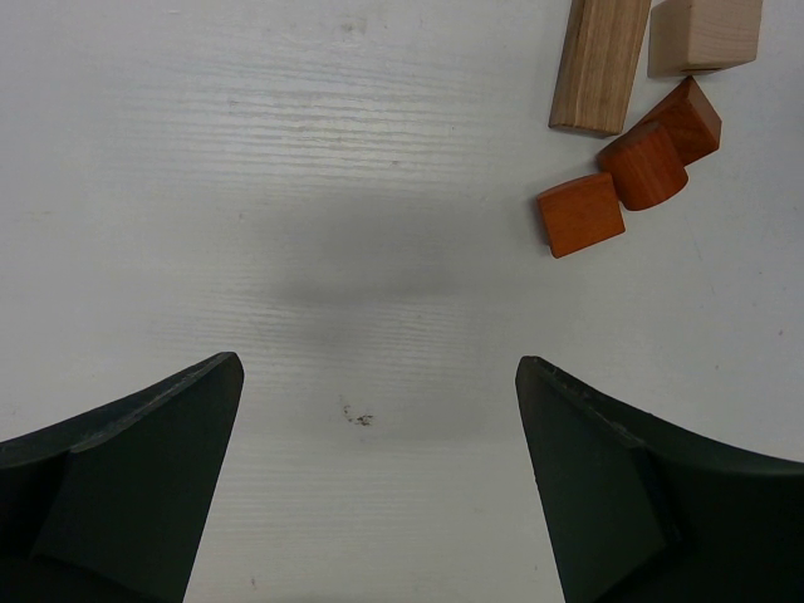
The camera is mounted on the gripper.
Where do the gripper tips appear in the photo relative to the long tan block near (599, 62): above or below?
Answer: In the photo, the gripper tips are below the long tan block near (599, 62).
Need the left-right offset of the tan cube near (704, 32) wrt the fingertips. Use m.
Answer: From here, 0.130 m to the right.
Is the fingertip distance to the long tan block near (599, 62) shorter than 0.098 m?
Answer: No.
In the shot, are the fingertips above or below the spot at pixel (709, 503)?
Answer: In the shot, the fingertips are above the spot at pixel (709, 503).
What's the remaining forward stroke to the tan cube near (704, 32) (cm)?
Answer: Looks like 13.2 cm.
